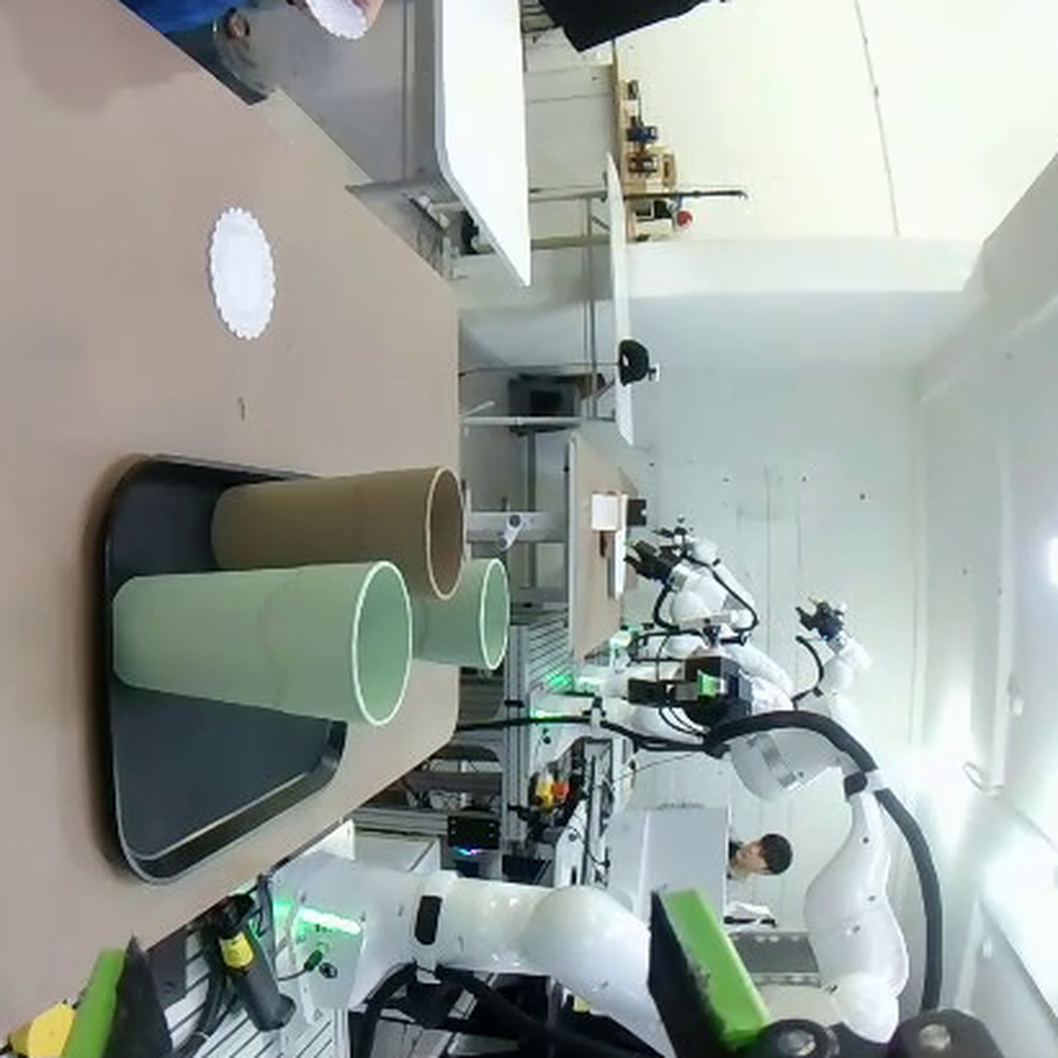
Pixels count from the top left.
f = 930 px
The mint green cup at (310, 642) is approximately 0.068 m in width.
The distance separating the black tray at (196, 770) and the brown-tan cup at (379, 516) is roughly 0.213 m.
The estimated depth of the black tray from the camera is 0.603 m.
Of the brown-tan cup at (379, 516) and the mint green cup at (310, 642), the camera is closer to the mint green cup.
